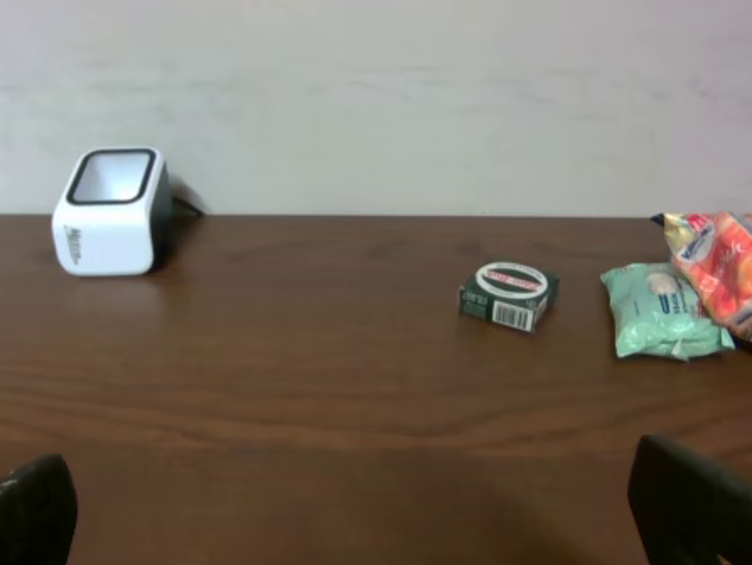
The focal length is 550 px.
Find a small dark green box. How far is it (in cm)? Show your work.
Pixel: (506, 295)
Edges: (466, 282), (549, 305)
Apparent size = √((549 − 466)² + (305 − 282)²) = 86 px
Physical size ≈ 6.6 cm
Depth = focal length × physical size / apparent size = 550 × 6.6 / 86 = 42.2 cm
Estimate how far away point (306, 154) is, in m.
0.59
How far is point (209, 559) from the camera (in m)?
0.27
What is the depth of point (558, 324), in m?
0.43
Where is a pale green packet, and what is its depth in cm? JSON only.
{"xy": [665, 326], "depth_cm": 37.7}
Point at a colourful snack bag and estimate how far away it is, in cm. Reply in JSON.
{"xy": [742, 280], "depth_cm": 35.8}
